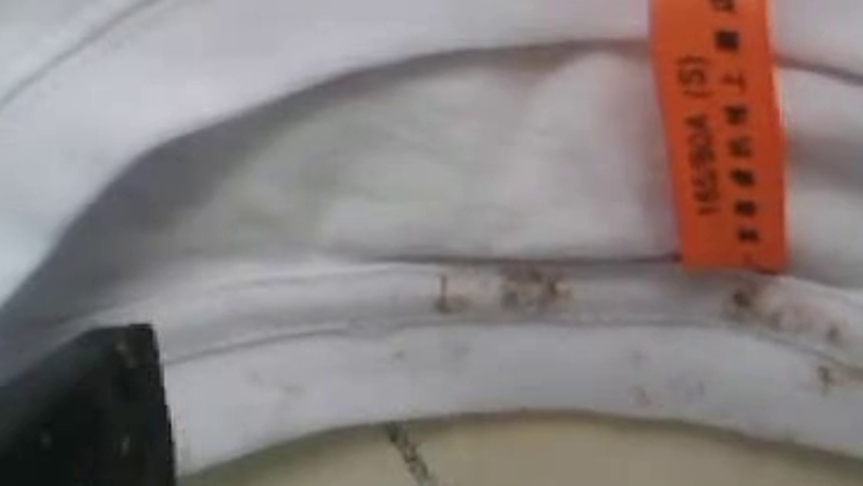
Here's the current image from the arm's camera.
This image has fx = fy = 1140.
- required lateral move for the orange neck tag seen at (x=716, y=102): Right
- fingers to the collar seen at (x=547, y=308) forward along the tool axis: 0.035 m
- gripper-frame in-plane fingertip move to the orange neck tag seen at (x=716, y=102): Right 0.014 m, up 0.024 m
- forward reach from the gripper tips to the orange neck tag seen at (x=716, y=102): 0.025 m
